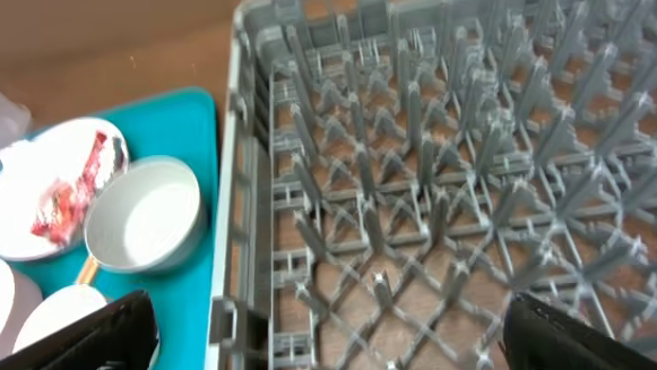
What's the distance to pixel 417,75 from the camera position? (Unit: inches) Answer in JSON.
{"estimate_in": 16.1}
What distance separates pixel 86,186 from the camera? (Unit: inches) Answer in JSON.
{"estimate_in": 15.9}
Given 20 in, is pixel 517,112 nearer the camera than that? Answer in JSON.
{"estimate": true}
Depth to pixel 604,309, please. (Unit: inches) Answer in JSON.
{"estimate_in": 11.0}
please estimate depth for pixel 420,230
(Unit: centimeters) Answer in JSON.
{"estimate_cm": 33.0}
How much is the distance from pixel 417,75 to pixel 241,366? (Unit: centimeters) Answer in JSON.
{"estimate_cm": 33.2}
